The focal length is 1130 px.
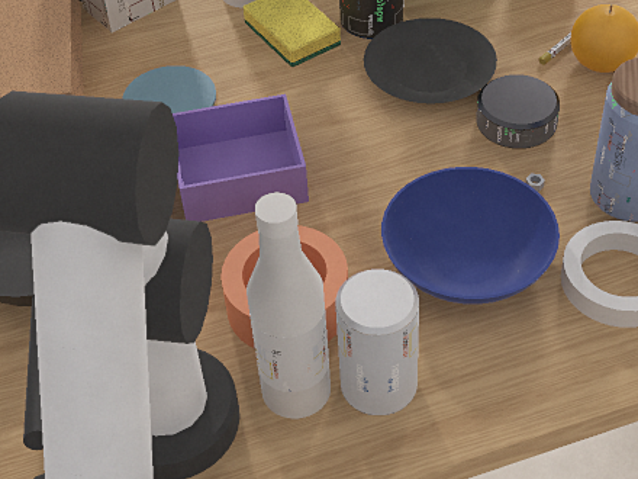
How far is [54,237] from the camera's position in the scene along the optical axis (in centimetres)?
67.9

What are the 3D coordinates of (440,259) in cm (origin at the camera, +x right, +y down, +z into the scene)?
(11.5, 1.8, 107.0)

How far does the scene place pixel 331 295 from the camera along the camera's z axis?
0.992 metres

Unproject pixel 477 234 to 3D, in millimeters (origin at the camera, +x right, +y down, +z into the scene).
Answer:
(153, -5, 1088)

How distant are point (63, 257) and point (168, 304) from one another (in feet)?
0.379

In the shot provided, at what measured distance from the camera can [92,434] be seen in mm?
695

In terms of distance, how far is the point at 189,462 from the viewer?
915mm

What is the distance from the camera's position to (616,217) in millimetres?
1089

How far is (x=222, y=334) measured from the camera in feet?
3.379

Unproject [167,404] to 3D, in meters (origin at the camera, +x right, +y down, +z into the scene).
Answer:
(-0.119, 0.129, 0.891)

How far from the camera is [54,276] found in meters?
0.683

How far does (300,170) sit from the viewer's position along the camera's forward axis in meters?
1.099

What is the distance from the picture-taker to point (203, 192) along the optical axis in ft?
3.588

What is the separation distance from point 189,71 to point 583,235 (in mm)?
486
